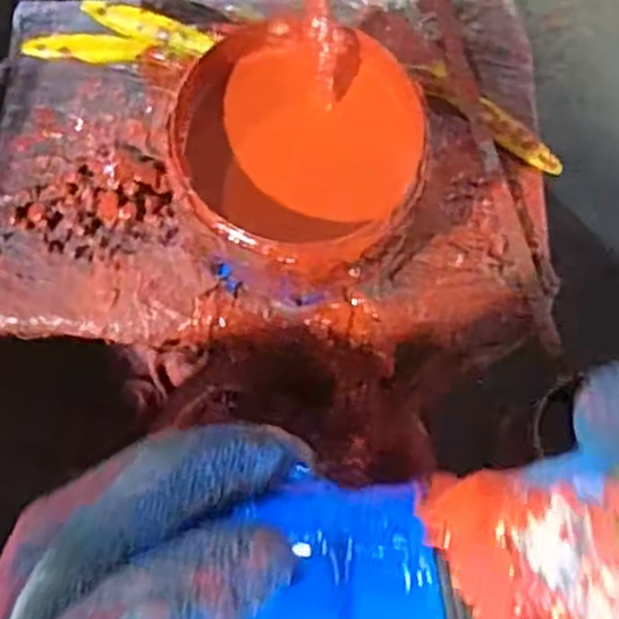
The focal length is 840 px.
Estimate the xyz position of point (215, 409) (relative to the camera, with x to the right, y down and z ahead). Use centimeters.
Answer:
(-7.1, 7.6, 64.7)

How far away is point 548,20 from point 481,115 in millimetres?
307

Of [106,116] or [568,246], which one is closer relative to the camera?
[106,116]

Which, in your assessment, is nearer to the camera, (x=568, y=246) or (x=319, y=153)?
(x=319, y=153)

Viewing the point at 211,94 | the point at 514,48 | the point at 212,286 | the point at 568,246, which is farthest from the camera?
the point at 568,246

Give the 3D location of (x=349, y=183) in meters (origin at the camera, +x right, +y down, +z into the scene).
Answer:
(0.024, -0.075, 0.492)

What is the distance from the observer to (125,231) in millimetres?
564

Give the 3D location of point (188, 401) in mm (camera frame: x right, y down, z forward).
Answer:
(-93, 70, 653)

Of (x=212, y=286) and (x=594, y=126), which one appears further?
(x=594, y=126)

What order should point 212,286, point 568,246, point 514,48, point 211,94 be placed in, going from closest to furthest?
point 211,94 < point 212,286 < point 514,48 < point 568,246

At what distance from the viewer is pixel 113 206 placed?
22.26 inches

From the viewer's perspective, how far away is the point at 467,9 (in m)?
0.632

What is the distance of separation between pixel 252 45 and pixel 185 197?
108 mm

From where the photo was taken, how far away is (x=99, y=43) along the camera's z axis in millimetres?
607

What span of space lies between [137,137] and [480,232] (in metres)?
0.248

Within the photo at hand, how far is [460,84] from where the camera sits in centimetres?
59.0

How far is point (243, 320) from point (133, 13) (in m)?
0.231

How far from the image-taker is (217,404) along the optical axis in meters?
0.646

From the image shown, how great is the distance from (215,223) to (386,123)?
12.4 cm

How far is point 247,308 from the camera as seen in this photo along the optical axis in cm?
55.6

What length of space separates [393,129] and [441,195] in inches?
3.66

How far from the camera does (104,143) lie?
59.0 centimetres

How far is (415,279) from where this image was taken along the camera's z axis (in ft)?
1.878
